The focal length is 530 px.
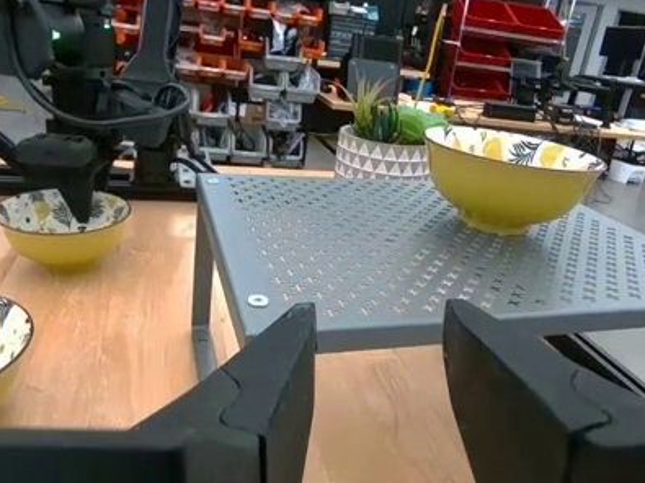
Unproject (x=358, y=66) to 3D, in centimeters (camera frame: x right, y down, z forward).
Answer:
(17.4, -84.6, 251.9)

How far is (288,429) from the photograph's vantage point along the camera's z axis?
0.07m

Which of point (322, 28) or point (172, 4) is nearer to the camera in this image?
point (172, 4)

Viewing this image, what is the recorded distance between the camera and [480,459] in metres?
0.09

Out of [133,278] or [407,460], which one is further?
[133,278]

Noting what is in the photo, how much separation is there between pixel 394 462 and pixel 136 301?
0.880ft

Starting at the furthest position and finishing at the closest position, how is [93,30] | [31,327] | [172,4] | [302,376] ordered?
[172,4] > [93,30] > [31,327] > [302,376]

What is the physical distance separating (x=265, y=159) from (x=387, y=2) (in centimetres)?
226.8

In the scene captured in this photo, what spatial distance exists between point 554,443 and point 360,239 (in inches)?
9.79

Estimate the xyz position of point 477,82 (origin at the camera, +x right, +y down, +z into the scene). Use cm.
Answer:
(103.1, -105.9, 347.1)

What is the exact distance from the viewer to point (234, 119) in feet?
7.95

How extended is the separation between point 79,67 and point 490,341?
19.79 inches

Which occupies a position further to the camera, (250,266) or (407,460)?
(407,460)

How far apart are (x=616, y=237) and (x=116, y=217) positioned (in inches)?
17.88

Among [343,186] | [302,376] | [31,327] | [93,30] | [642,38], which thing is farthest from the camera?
[642,38]

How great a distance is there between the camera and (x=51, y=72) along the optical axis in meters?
0.48

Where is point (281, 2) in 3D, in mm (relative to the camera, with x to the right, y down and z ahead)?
(-169, -996, 2166)

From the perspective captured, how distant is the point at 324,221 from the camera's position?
0.33m

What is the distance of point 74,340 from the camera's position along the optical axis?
40.8cm

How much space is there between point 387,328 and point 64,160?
370 millimetres

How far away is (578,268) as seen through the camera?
31.1cm

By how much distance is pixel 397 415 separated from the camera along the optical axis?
0.38m

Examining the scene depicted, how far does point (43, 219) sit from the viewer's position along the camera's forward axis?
532 mm
